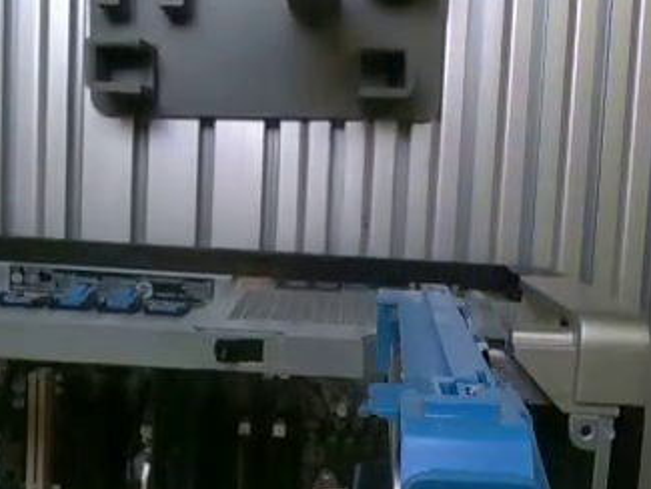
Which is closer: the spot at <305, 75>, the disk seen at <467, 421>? the disk seen at <467, 421>
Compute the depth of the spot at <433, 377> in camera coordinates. about 14.8 centimeters
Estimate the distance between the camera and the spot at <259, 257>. about 47.3 centimeters
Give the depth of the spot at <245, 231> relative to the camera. about 49.0 centimeters
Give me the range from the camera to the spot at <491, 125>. about 48.6 centimeters
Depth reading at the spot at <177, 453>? about 47.4 centimeters
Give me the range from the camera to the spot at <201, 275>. about 47.0 centimeters
